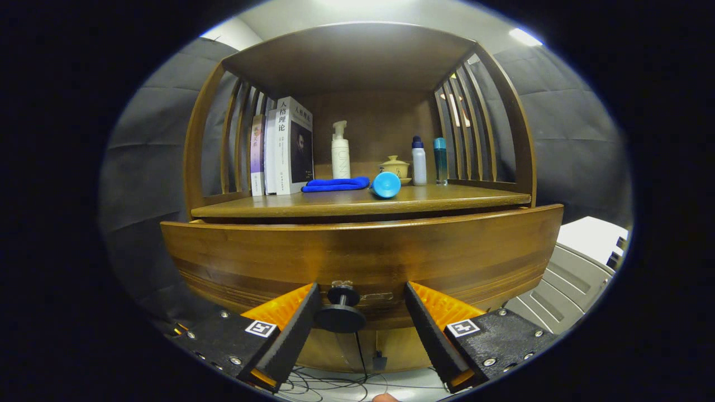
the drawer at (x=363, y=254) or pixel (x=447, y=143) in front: the drawer at (x=363, y=254)
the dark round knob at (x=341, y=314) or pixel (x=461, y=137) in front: the dark round knob at (x=341, y=314)
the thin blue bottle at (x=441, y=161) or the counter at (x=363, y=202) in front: the counter
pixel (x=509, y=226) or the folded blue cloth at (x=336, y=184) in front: pixel (x=509, y=226)
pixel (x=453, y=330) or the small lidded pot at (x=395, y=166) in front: pixel (x=453, y=330)
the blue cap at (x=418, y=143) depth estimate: 41 centimetres
